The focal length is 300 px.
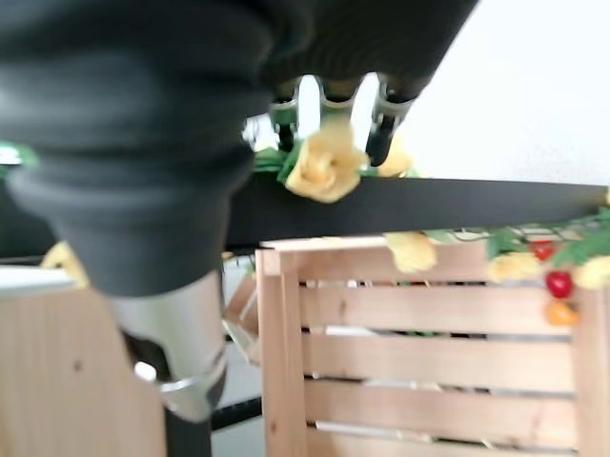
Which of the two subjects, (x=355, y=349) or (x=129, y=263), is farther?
(x=355, y=349)

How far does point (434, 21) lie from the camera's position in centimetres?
6.3

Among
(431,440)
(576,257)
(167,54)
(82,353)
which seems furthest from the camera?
(431,440)

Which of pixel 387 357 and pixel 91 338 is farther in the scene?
pixel 387 357

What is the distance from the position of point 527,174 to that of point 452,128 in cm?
13.4

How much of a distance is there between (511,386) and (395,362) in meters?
0.144

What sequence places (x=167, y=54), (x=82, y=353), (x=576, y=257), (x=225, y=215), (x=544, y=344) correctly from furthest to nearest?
(x=544, y=344)
(x=576, y=257)
(x=82, y=353)
(x=225, y=215)
(x=167, y=54)

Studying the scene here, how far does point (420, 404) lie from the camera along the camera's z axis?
0.420 metres

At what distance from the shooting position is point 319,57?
0.072m

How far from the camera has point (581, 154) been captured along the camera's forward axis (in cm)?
43.8

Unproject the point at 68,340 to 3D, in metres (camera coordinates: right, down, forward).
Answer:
(-0.090, 0.039, 0.122)

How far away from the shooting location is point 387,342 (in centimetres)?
43.8

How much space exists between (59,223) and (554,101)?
2.082 ft

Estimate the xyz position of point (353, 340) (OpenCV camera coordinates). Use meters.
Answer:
(0.094, 0.146, 0.451)

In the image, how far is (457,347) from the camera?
413mm

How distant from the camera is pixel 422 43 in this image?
2.72 inches

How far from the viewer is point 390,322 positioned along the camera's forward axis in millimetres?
436

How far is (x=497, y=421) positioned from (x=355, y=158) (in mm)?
446

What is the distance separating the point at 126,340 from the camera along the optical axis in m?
0.076

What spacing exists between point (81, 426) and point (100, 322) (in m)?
0.041

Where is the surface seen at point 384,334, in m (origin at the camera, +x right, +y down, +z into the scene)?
(0.137, 0.134, 0.440)

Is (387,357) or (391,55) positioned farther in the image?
(387,357)

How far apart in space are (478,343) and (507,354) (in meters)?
0.035
